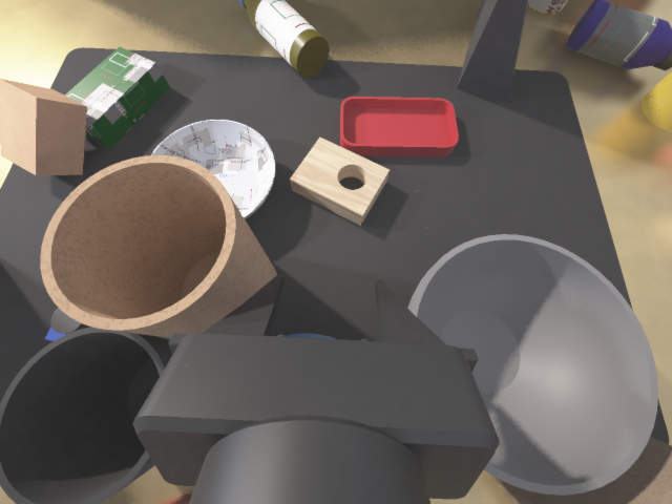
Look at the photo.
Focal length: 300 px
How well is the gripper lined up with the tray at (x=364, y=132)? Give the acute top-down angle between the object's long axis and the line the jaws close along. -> approximately 2°
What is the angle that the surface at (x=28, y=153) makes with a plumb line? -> approximately 51°
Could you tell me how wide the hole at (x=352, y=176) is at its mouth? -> approximately 0.03m
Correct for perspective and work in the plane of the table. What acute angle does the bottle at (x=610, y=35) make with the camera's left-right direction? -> approximately 29°
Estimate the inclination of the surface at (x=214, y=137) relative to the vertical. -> approximately 38°
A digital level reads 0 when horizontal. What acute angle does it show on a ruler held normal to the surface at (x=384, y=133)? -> approximately 90°
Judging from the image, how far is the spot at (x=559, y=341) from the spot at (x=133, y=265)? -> approximately 0.33m
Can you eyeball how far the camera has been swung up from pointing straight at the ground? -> approximately 20°
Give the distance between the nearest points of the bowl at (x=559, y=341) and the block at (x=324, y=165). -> approximately 0.09m
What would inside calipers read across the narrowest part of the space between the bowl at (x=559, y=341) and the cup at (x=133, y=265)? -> approximately 0.11m
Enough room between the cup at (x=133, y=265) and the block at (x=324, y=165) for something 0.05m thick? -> yes
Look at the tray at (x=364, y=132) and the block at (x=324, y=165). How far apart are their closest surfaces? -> approximately 0.01m
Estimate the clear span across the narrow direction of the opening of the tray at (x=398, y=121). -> approximately 0.06m
